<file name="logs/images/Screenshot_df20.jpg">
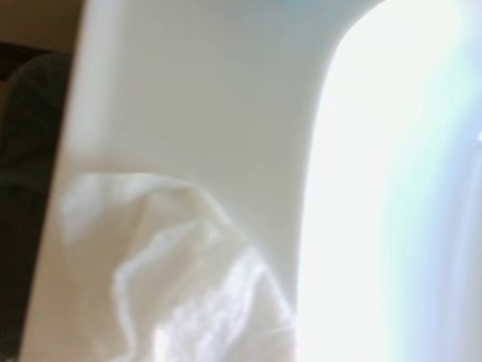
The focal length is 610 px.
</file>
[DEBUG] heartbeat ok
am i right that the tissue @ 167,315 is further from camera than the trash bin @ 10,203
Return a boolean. False
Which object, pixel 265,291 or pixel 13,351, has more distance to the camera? Pixel 13,351.
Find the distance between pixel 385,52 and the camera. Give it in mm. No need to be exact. 301 mm.
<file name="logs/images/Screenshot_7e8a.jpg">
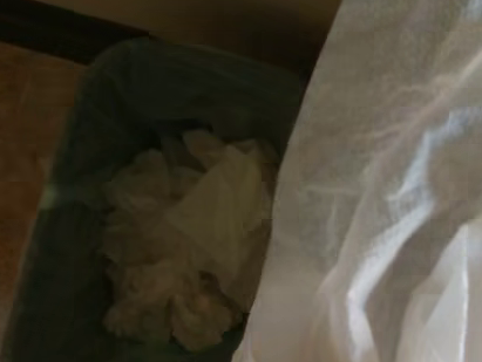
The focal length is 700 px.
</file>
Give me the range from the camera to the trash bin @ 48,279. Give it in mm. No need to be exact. 672 mm.
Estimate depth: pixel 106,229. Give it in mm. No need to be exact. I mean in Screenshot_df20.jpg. 271 mm.
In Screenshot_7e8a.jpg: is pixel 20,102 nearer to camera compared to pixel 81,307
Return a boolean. False
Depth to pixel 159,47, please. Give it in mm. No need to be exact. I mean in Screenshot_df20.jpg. 293 mm.
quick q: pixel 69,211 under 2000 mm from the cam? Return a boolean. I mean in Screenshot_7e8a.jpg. True
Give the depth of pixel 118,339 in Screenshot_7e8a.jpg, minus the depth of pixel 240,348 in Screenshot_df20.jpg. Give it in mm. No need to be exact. 590 mm.
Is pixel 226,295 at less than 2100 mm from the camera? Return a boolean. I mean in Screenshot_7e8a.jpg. True
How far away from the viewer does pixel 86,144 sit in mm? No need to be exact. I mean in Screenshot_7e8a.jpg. 676 mm.
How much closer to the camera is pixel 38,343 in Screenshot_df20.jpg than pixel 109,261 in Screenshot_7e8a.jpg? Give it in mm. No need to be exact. 609 mm.
